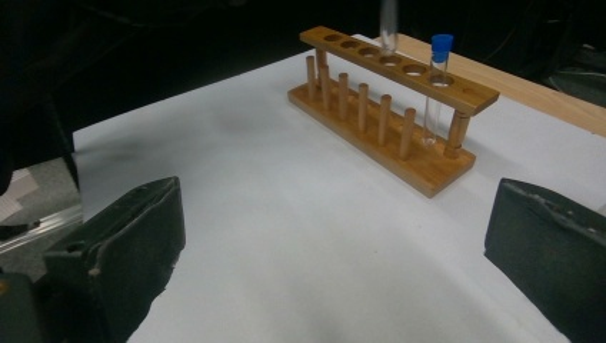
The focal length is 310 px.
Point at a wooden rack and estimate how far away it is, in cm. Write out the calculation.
Location: (382, 132)
Edges: (366, 153), (403, 56)
Size in the image = sqrt((403 - 366)^2 + (153 - 56)^2) = 104 px
Real size: about 10.6 cm
Distance = focal length * real size / size in the image = 310 * 10.6 / 104 = 31.6 cm
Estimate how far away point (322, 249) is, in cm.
26.2
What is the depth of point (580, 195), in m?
0.279
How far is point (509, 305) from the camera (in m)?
0.216
